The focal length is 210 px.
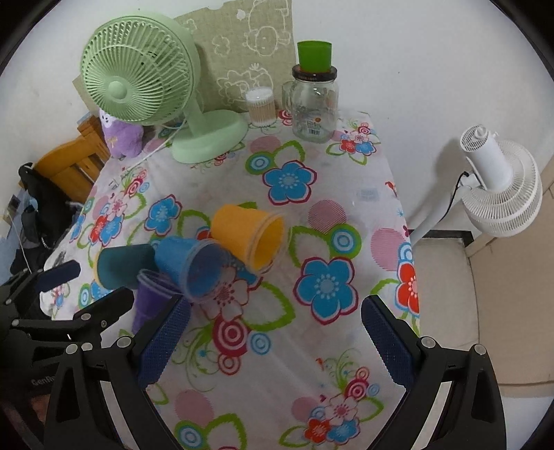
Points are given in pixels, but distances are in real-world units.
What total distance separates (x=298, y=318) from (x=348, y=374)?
3.67 inches

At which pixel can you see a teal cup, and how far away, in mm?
(123, 265), 240 mm

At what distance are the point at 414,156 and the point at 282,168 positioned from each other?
1.520 feet

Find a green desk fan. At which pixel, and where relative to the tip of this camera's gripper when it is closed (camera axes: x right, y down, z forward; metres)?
[149,90], offset (-0.168, -0.230, 0.066)

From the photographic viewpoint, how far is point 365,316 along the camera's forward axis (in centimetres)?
10.4

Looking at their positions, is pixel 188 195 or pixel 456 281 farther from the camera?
pixel 456 281

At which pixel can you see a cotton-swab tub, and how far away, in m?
[260, 107], 0.366 m

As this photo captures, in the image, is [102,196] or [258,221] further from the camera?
[102,196]

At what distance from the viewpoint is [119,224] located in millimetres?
341

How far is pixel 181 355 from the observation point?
9.00 inches

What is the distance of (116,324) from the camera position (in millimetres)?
253

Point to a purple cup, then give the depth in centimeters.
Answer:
(149,299), 19.9 centimeters

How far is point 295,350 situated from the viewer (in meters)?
0.22

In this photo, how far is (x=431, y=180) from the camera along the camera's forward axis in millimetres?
581

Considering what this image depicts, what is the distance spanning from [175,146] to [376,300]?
1.519 ft

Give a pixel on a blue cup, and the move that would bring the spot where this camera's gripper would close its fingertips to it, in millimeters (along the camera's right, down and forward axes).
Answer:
[192,265], offset (-94, -4, 97)

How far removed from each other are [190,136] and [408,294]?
48.4cm

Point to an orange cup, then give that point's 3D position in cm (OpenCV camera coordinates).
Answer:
(249, 235), at (-2.6, -0.1, 21.7)

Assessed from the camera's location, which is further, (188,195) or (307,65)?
(188,195)

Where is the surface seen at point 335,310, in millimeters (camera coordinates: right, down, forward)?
(72, 88, 238)

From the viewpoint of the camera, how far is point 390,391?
0.590 ft

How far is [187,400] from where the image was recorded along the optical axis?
0.654 ft

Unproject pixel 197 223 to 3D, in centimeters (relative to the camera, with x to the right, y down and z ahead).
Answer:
(-12.1, -2.1, 31.6)
